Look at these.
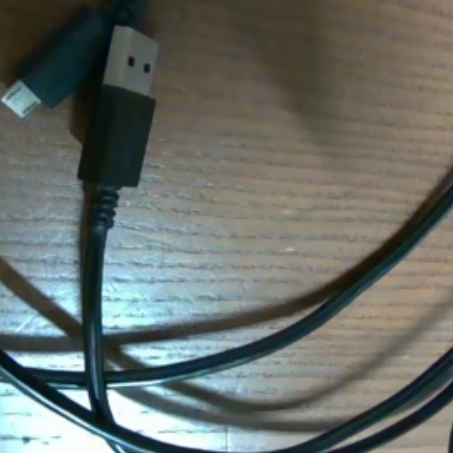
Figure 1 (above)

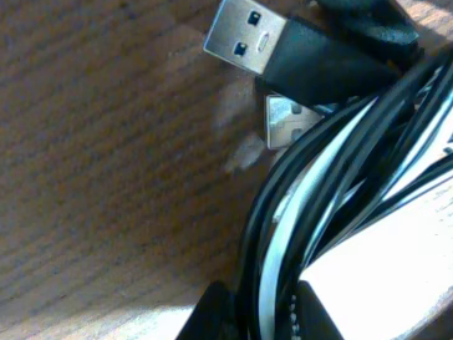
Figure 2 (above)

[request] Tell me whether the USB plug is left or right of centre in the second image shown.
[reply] Right
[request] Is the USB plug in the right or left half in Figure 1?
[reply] Left
